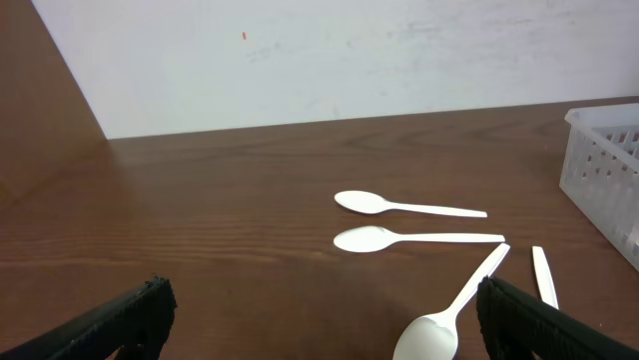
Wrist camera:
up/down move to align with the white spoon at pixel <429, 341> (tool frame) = 14cm down.
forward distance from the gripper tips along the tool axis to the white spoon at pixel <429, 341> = 9cm.
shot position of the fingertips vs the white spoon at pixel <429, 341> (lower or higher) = Higher.
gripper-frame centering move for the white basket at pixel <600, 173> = 26cm to the right, then 5cm down.
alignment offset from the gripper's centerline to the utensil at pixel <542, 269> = 20cm to the right, then 12cm down.
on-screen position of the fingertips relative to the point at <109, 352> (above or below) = Above.
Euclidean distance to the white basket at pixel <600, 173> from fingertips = 33cm.
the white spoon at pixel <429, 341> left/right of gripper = Right.
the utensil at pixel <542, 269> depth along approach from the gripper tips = 15cm.
